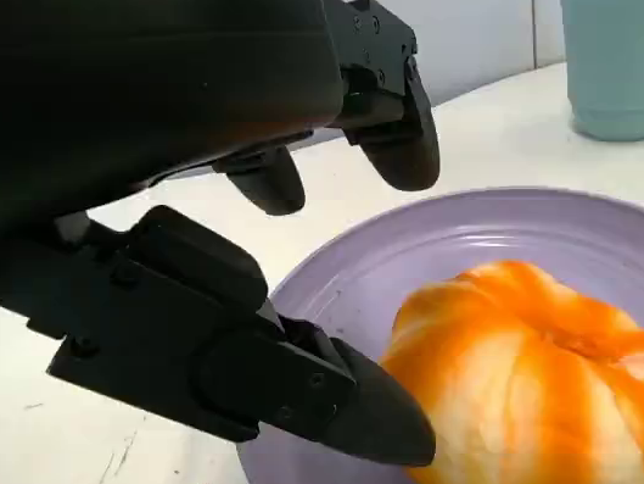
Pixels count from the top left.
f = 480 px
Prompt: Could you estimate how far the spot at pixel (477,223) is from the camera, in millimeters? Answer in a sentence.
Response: The camera is separated from the spot at pixel (477,223) by 256 millimeters.

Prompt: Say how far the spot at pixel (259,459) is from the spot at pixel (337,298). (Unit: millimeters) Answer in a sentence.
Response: A straight line from the spot at pixel (259,459) to the spot at pixel (337,298) would be 98 millimeters long.

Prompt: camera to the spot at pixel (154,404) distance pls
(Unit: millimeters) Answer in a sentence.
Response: The estimated depth of the spot at pixel (154,404) from the camera is 87 millimeters.

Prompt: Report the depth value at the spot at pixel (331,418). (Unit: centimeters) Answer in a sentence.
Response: The distance between the lens and the spot at pixel (331,418) is 10 centimeters.

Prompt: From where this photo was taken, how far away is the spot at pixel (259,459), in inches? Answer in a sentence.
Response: From the viewpoint of this photo, the spot at pixel (259,459) is 7 inches away.

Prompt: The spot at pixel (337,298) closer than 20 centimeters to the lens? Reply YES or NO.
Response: NO

